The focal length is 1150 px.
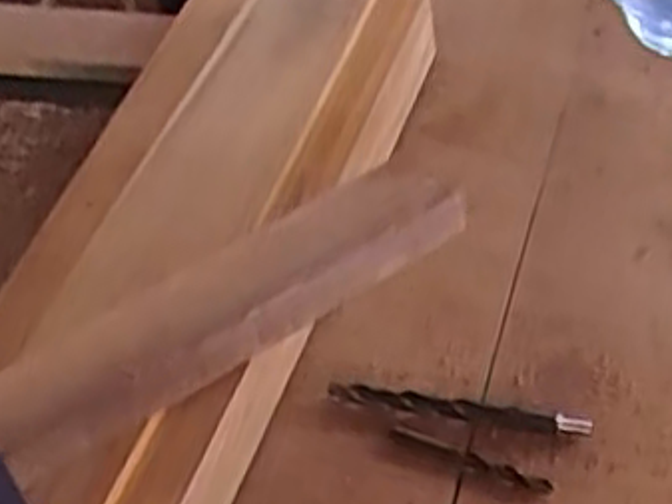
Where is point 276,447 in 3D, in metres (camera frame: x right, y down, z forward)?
(-0.039, 0.130, 0.765)

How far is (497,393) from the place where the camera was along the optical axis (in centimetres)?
76.6

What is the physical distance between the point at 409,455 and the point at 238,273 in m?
0.159

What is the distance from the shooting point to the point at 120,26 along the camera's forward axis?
115.5cm

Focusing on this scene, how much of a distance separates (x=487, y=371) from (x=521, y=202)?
166 millimetres

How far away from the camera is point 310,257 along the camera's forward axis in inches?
28.43

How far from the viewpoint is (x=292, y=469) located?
0.749 metres

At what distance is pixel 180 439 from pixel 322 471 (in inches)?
3.65

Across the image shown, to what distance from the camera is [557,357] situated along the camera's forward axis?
0.763 m

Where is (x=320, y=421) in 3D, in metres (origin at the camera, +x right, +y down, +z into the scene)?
(-0.011, 0.114, 0.770)

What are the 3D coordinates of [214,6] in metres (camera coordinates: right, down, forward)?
(-0.111, -0.229, 1.139)

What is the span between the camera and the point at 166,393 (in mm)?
680

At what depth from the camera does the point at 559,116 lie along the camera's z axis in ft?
3.095

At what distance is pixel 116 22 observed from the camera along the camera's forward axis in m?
1.157

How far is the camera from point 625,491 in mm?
698
